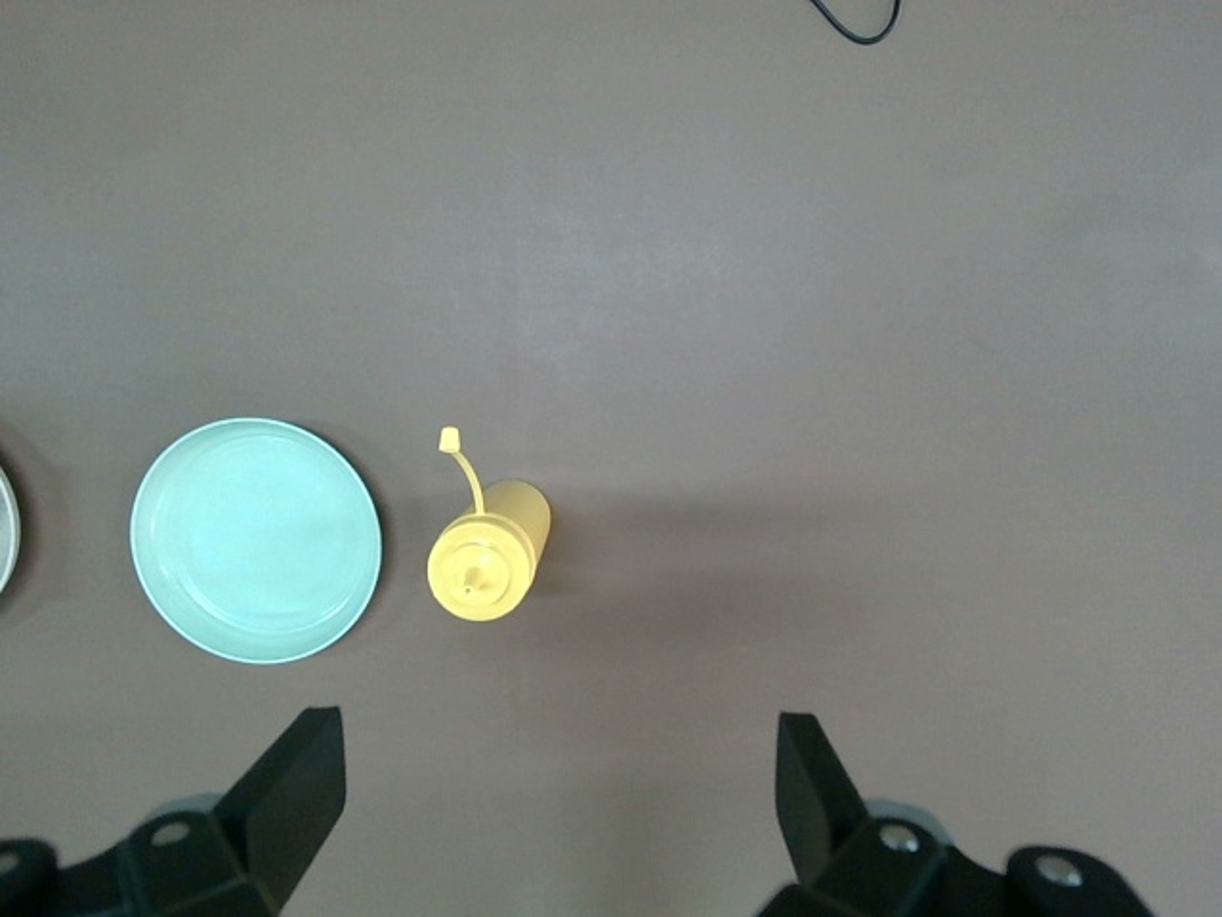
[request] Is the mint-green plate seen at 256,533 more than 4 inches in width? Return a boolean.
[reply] True
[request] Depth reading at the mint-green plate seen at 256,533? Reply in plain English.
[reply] Depth: 23 inches.
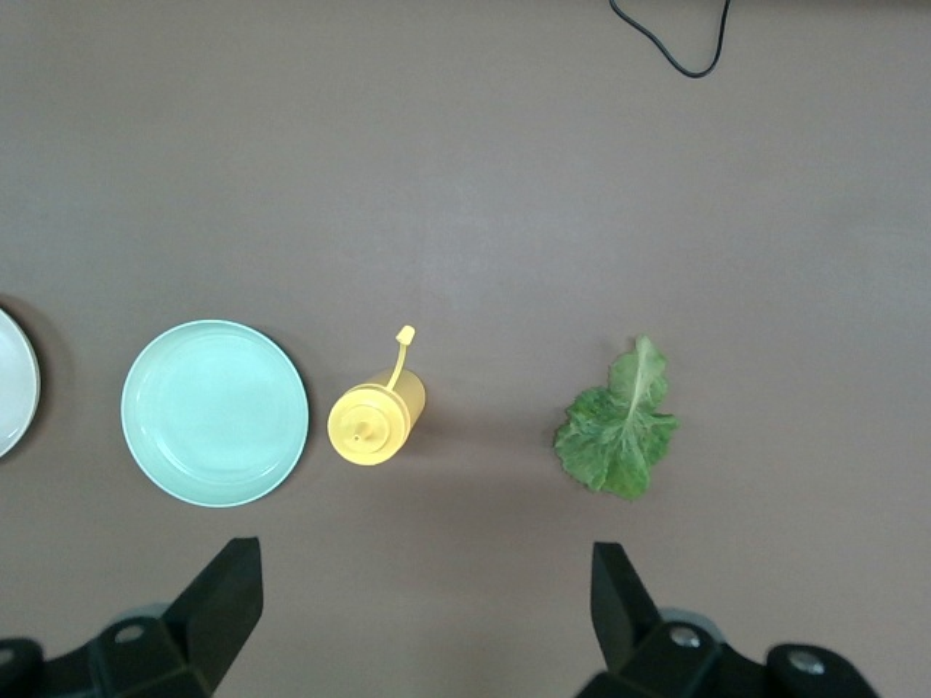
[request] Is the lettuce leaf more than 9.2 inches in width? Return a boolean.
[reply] False
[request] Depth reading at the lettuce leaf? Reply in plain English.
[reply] Depth: 23 inches.
